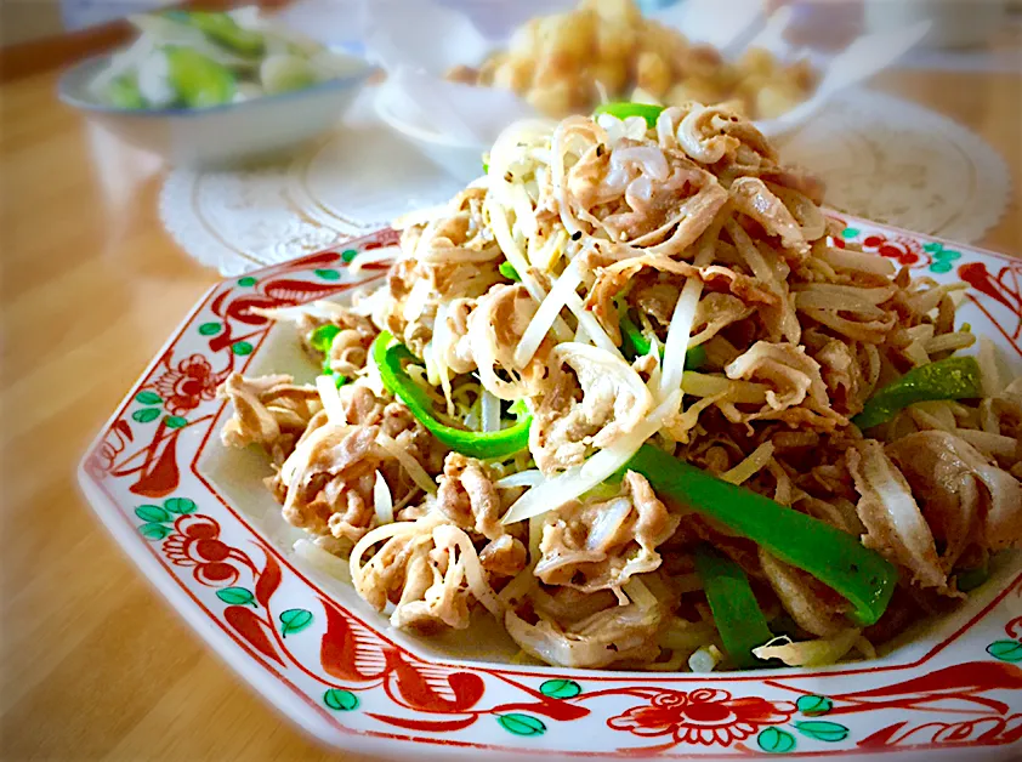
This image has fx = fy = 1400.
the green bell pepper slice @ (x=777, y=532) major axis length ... 6.9 centimetres.
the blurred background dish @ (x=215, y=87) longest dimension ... 12.1 centimetres.
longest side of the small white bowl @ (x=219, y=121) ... 11.1 centimetres.
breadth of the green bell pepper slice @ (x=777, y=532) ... 1.1 centimetres.
